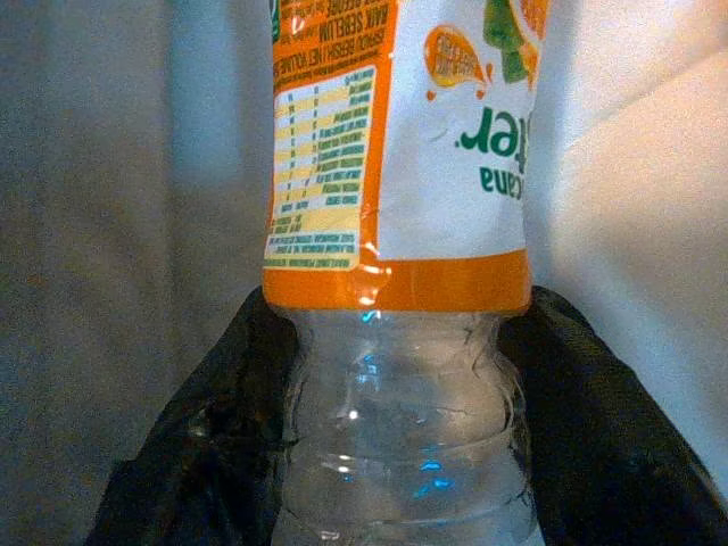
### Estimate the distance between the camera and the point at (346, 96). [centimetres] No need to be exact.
approximately 7 cm

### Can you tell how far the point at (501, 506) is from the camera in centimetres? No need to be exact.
approximately 7 cm

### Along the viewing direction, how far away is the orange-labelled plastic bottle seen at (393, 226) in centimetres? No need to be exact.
approximately 7 cm

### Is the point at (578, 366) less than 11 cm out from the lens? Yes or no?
yes

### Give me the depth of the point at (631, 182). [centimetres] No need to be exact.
approximately 9 cm

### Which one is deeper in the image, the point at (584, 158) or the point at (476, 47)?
the point at (584, 158)

